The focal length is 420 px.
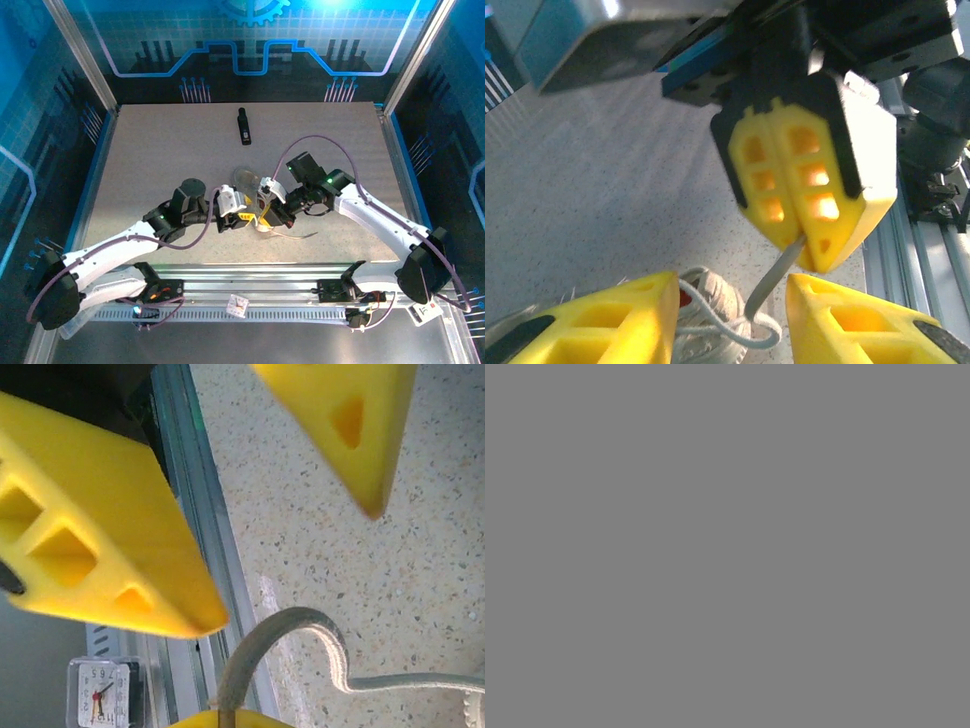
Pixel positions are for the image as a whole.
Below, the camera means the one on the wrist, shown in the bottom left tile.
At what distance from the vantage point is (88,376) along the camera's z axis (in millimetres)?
111

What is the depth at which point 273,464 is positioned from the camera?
13.43 inches

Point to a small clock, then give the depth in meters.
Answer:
(101, 693), 0.317 meters

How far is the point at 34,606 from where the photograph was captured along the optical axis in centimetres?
7.8

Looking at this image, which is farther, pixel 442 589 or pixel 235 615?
pixel 235 615

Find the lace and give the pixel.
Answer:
(280, 622)

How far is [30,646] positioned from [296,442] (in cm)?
33.0

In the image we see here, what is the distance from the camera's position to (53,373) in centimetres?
10.2

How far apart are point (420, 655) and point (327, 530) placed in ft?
0.34

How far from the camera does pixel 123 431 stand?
113 millimetres

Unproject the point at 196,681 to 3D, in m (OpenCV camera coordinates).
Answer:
(-0.035, 0.103, 0.309)

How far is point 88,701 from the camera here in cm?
32.2

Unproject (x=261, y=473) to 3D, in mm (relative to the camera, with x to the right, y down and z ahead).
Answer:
(15, -58, 344)

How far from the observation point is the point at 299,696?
268 mm

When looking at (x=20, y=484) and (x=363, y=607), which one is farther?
(x=363, y=607)

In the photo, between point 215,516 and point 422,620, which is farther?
point 215,516

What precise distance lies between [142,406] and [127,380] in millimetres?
329

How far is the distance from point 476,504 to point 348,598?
93 mm

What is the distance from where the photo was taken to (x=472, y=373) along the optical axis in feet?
0.94
